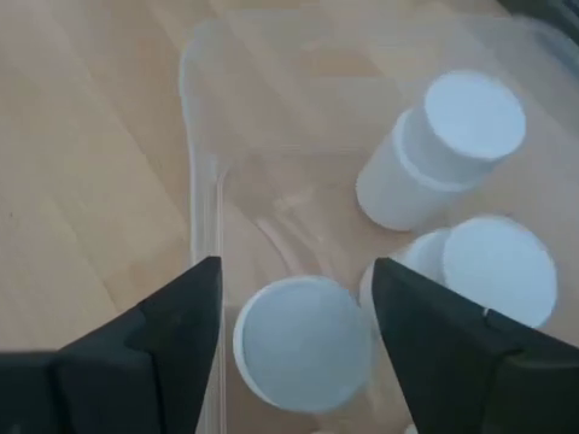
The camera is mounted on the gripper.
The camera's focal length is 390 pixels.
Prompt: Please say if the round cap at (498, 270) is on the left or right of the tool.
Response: That's right.

